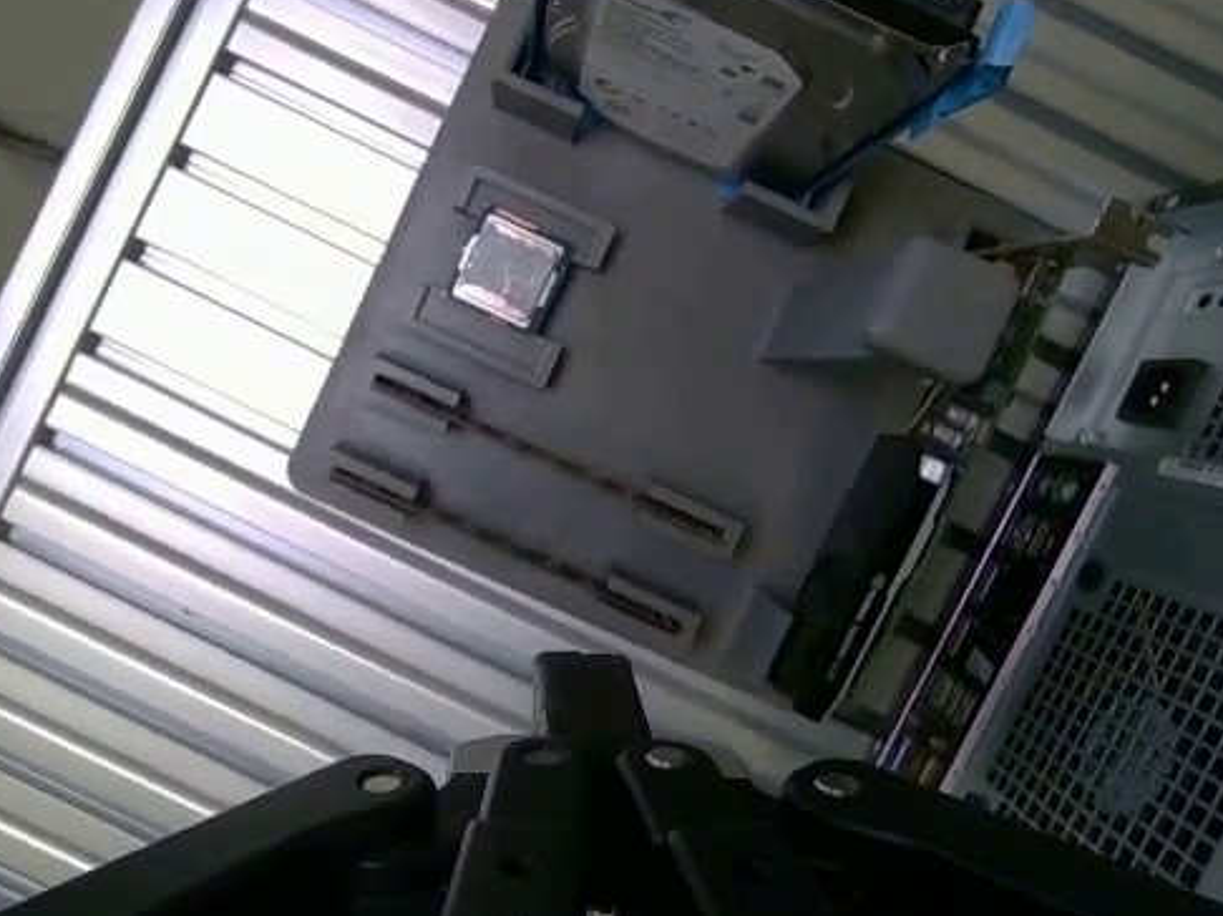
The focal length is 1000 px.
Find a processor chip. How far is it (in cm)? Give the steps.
Location: (507, 273)
Opposite edges: (464, 247), (552, 291)
Size in the image = sqrt((552 - 464)**2 + (291 - 247)**2) = 98 px
Actual size ~ 3.5 cm
Depth = focal length * actual size / size in the image = 1000 * 3.5 / 98 = 35.7 cm
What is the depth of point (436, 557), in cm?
37.5
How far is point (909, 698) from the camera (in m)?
0.37
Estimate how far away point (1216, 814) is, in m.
0.23
